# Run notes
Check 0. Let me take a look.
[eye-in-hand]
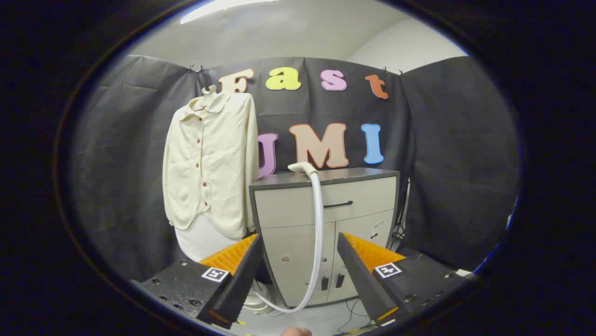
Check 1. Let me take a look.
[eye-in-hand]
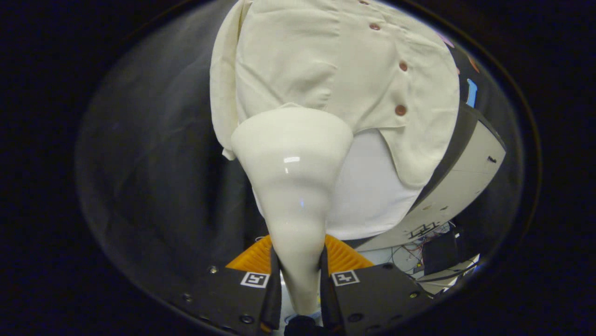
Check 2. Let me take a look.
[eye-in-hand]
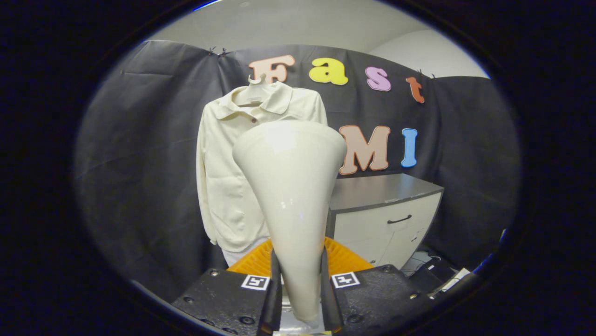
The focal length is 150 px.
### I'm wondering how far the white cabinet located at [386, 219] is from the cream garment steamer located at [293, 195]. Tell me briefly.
Approximately 46.6 centimeters.

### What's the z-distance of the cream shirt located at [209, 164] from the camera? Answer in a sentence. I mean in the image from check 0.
The depth is 46.0 centimeters.

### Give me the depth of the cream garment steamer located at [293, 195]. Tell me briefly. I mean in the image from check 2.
Looks like 10.3 centimeters.

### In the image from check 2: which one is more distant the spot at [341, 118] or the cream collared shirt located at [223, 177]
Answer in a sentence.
The spot at [341, 118] sits farther back.

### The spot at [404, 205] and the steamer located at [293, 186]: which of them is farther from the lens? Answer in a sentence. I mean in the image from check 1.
The farther one is the spot at [404, 205].

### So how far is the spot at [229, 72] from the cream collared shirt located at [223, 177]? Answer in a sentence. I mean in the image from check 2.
I get 76.2 centimeters.

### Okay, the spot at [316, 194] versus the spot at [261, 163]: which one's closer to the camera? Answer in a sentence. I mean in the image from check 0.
It's the spot at [316, 194].

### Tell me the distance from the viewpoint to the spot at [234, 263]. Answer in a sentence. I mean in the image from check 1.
That's 8.3 centimeters.

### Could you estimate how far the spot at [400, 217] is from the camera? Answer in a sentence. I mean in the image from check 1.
It's roughly 26.5 centimeters from the lens.

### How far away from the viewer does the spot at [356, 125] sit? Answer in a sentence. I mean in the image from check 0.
It's about 90.5 centimeters away.

